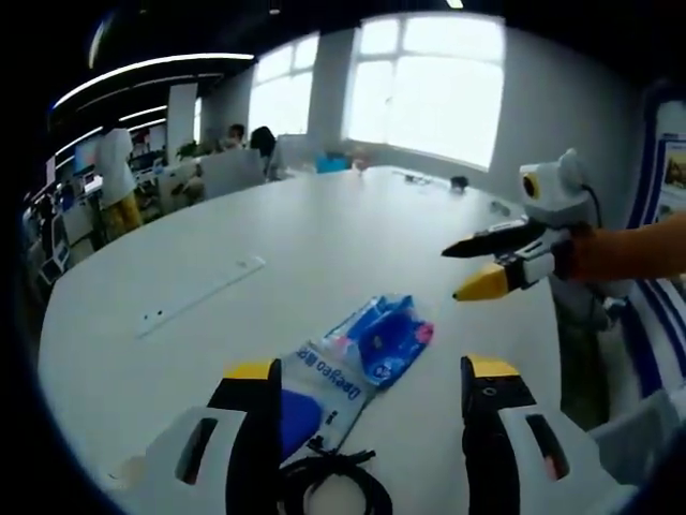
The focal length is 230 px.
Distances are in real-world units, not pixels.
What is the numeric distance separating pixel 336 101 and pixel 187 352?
2.88 metres

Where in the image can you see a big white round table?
(322,231)

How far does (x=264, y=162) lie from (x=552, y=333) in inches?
73.67

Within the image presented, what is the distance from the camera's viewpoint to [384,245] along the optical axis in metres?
0.55

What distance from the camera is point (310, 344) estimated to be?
0.861 feet

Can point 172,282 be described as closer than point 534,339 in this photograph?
No

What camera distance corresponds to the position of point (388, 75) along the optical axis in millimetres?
1824

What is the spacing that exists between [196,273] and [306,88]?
318.1 centimetres

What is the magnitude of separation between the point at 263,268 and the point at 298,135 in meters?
1.75

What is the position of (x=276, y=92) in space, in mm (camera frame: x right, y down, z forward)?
(-1409, -2703, 2623)

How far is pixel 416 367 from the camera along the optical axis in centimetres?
26.8

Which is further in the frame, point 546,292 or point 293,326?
point 546,292

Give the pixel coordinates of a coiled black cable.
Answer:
(332, 488)

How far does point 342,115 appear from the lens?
2.26 metres

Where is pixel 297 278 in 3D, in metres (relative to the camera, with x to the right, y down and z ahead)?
(-0.123, 0.025, 0.401)

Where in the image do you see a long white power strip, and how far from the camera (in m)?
[202,294], 0.325 m

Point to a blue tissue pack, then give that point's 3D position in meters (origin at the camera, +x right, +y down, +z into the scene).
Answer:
(381, 335), at (0.020, 0.091, 0.284)

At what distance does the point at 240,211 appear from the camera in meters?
0.66

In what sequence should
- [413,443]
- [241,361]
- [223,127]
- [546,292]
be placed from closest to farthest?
1. [413,443]
2. [241,361]
3. [546,292]
4. [223,127]

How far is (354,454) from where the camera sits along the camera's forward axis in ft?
0.50

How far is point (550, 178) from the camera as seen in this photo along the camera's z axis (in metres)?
0.15
